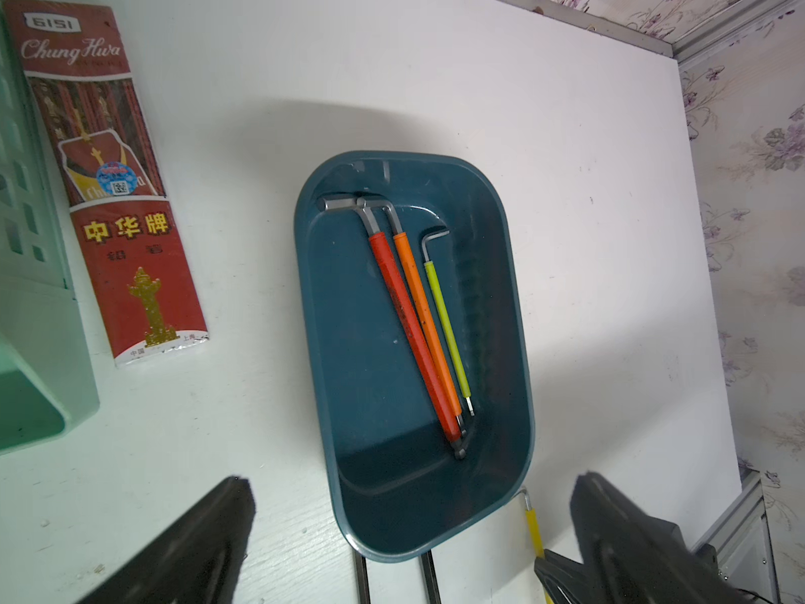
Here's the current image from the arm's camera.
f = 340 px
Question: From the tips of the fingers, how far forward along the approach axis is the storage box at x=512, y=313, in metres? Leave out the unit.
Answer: 0.18

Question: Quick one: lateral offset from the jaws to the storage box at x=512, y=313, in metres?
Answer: 0.08 to the right

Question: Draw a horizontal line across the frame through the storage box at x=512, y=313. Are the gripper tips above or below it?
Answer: below

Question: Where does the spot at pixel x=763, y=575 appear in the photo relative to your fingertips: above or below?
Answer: below

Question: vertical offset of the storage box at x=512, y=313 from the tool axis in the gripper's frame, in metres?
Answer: 0.05 down

